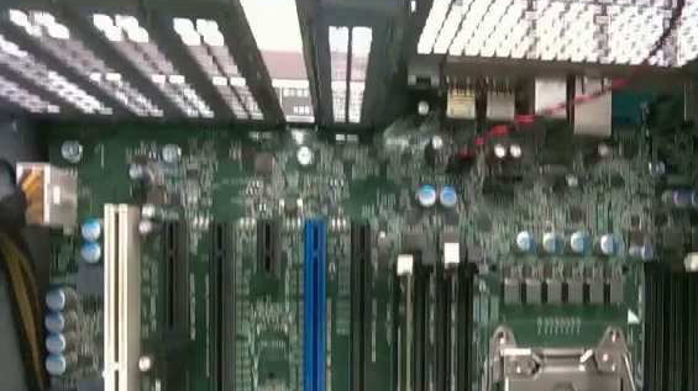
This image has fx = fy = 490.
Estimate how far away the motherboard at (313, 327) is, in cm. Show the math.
True size ≈ 27.0 cm
Endpoints: (49, 335), (641, 318)
Size in the image = √((641 − 49)² + (335 − 318)²) = 592 px
Distance from the camera = focal length × true size / size in the image = 490 × 27.0 / 592 = 22.3 cm
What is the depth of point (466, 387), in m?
0.228
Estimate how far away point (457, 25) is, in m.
0.166
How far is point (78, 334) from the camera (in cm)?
21.0
